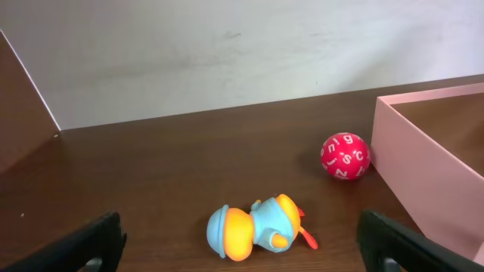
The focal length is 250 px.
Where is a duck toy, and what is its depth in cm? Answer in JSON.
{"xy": [268, 227], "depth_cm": 24.9}
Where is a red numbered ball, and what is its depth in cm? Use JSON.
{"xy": [345, 151], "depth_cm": 31.8}
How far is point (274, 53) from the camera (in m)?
0.573
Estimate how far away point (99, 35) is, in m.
0.571
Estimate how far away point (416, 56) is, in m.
0.563
